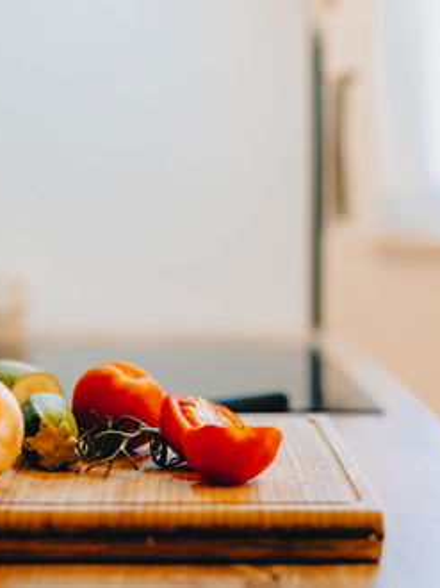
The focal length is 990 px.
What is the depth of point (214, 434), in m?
0.65
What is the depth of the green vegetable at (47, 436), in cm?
70.1
